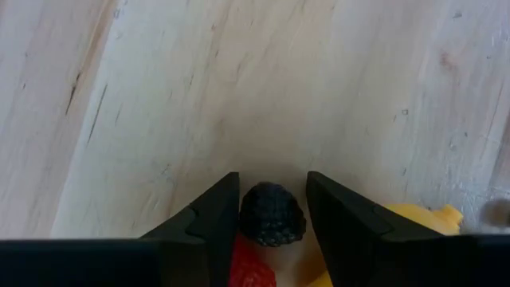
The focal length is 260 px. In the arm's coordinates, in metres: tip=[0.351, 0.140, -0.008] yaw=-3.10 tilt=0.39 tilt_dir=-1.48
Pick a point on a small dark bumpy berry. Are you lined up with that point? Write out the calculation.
Small dark bumpy berry: pixel (272, 218)
Where the gripper would land: (278, 186)
Gap right in the picture ≈ -0.003 m
Gap up in the picture ≈ -0.010 m
Picture right, in the arm's axes = (cos(yaw), sin(yaw)) = (cos(-3.10), sin(-3.10)) = (-0.999, -0.042)
Picture up, in the arm's axes = (-sin(yaw), cos(yaw)) = (0.042, -0.999)
Move = gap right * picture right + gap up * picture up = -0.003 * (-0.999, -0.042) + (-0.010) * (0.042, -0.999) = (0.003, 0.010) m
Goal = tip + move = (0.351, 0.140) + (0.003, 0.010) = (0.354, 0.150) m
Distance to move = sqrt(0.003^2 + 0.010^2) = 0.010 m
Lined up (within 0.02 m)? 0.010 < 0.02, so yes
